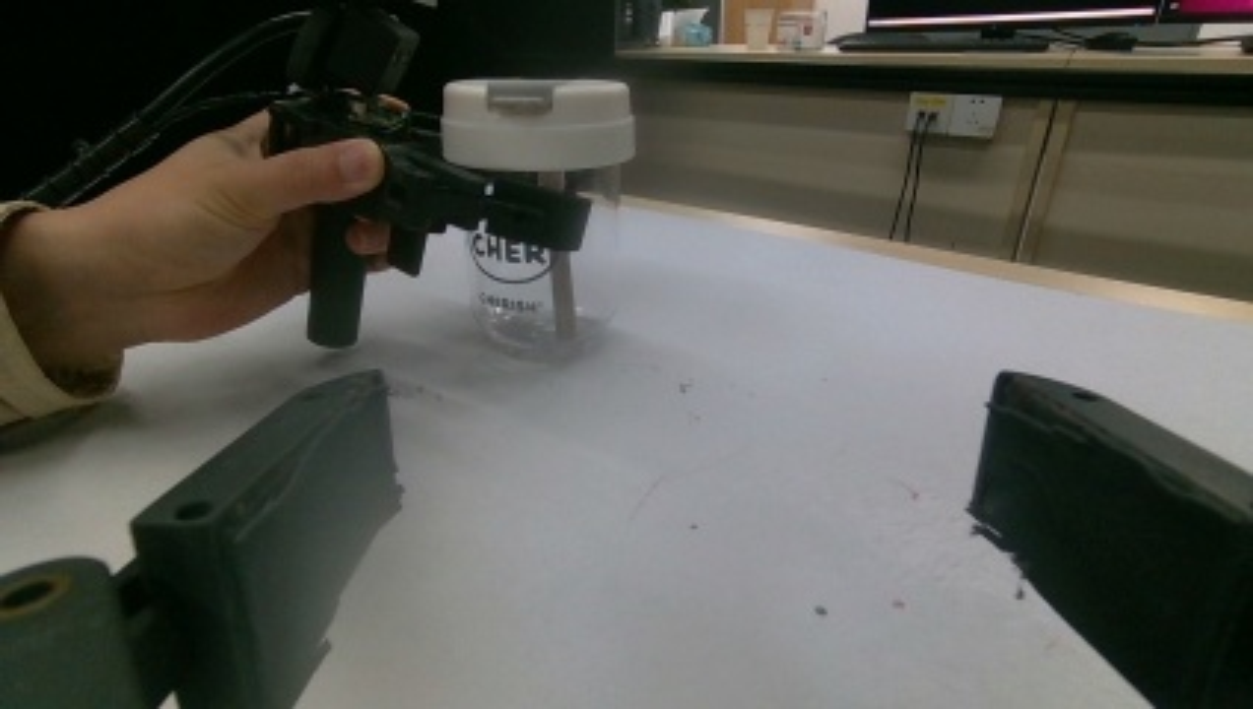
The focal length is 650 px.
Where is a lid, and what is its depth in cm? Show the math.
Position in the image: (524, 125)
Edges: (441, 125), (633, 125)
Apparent span = 633 - 441 = 192 px
Actual span ~ 7.8 cm
Depth = focal length * actual span / apparent span = 650 * 7.8 / 192 = 26.4 cm
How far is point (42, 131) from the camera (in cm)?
63.5
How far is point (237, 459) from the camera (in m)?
0.07
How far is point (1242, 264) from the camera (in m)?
1.17
